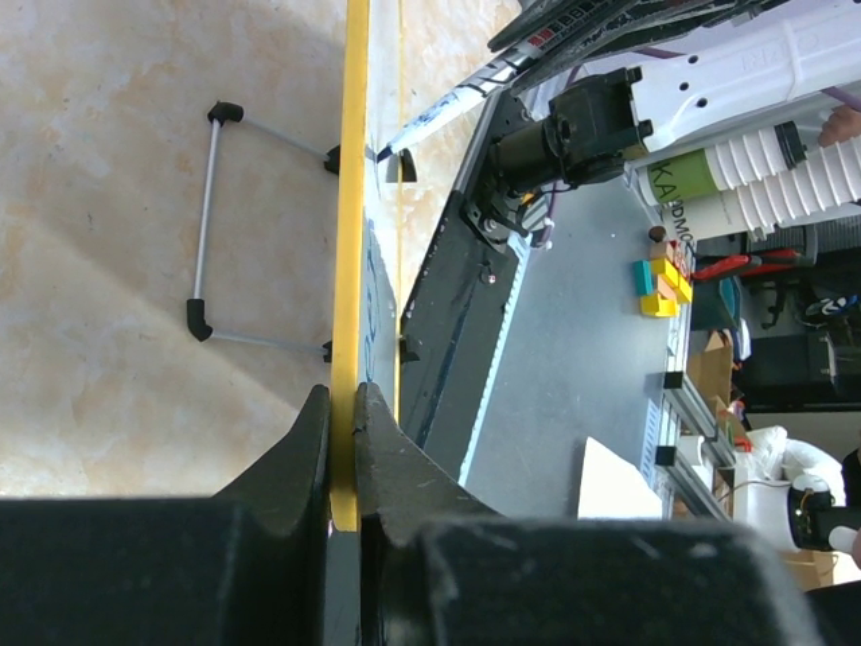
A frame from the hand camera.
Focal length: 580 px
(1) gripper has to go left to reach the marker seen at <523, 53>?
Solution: No
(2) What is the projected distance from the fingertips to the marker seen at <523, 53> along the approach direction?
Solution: Around 120 millimeters
